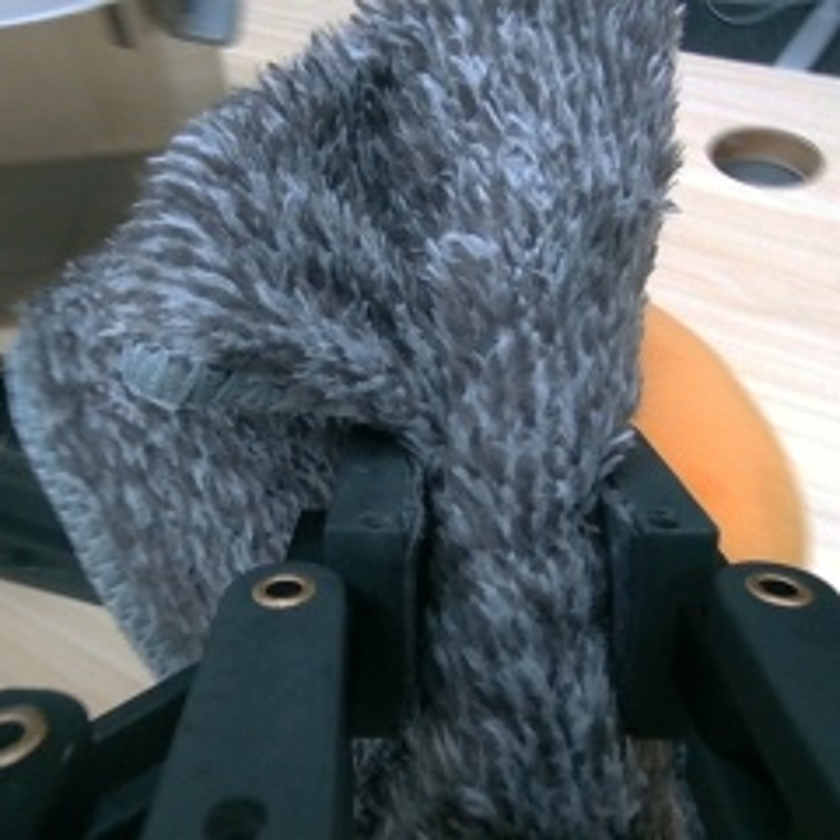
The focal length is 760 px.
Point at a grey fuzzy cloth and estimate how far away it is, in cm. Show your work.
Location: (376, 267)
Endpoints: (19, 420), (628, 417)
Size in pixels = sqrt((628 - 19)^2 + (420 - 417)^2) = 609 px
Real size: about 7.6 cm
Distance = focal length * real size / size in pixels = 760 * 7.6 / 609 = 9.5 cm
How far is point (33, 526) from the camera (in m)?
0.138
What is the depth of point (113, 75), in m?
0.313
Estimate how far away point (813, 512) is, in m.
0.230
